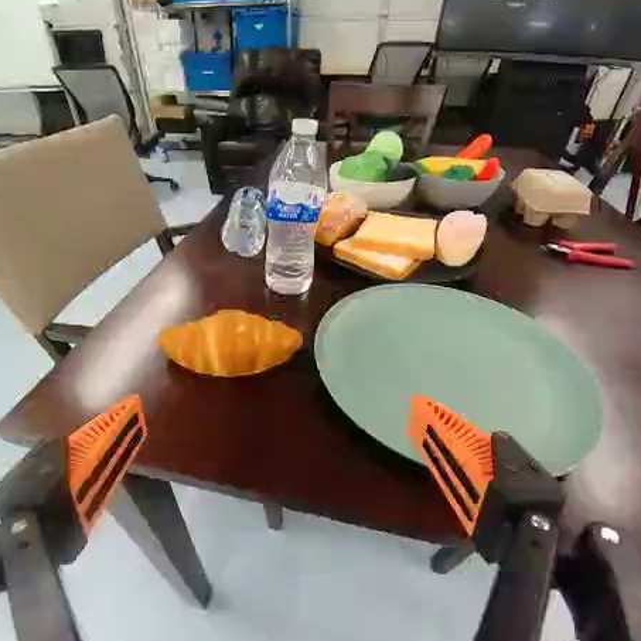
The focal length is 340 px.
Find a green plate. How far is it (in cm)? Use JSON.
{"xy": [394, 343], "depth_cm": 35.6}
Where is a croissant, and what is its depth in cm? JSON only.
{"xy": [229, 343], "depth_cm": 31.2}
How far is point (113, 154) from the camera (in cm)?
70.4
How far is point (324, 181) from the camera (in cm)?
38.0
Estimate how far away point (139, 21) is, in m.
2.834
